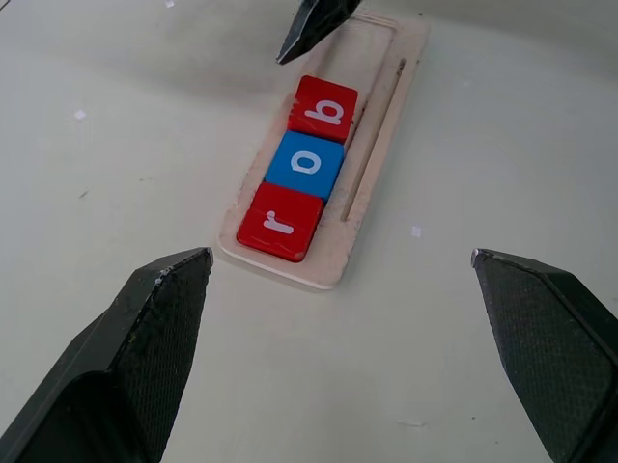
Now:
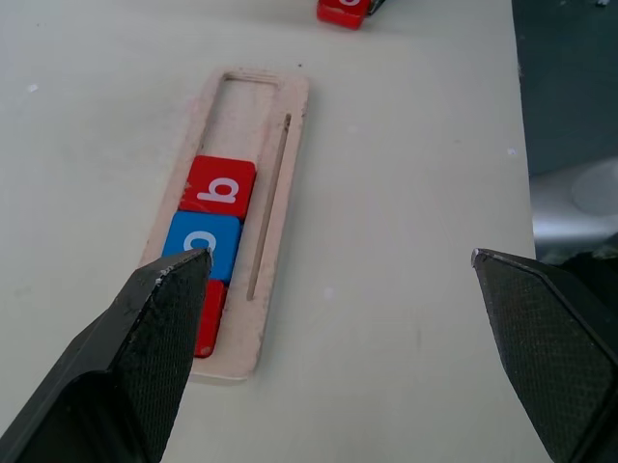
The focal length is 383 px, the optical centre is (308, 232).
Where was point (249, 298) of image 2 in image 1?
[343, 219]
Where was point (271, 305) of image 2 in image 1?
[362, 230]
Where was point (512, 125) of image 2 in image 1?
out of view
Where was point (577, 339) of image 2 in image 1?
on the gripper
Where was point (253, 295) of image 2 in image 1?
[347, 217]
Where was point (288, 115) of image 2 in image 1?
[403, 59]
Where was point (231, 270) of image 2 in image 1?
[330, 191]
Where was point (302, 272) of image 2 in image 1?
[395, 206]
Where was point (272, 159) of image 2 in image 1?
[382, 99]
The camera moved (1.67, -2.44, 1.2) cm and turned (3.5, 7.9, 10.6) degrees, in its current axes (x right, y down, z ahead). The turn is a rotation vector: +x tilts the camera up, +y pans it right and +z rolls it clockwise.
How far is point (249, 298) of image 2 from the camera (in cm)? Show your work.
Same point in image 1: (343, 219)
Lens distortion: small
With the camera's turn undone = (343, 219) rotated by (-3.5, -7.9, -10.6) degrees = (290, 241)
Parallax in y = 241 − 298 = -57 px
Pixels from centre = 241 − 232 = 9 px
Depth = (focal length × move down − pixels from centre × move ahead) ÷ parallax = (383 × (-2.44) − 9 × 1.2) ÷ (-57) = (-934.52 − 10.8) ÷ (-57) = -945.32 ÷ (-57) = 16.6 cm
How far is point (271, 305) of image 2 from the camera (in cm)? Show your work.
Same point in image 1: (362, 230)
Lens distortion: small
With the camera's turn undone = (362, 230) rotated by (-3.5, -7.9, -10.6) degrees = (310, 248)
Parallax in y = 248 − 305 = -57 px
Pixels from centre = 248 − 232 = 16 px
Depth = (focal length × move down − pixels from centre × move ahead) ÷ parallax = (383 × (-2.44) − 16 × 1.2) ÷ (-57) = (-934.52 − 19.2) ÷ (-57) = -953.72 ÷ (-57) = 16.7 cm
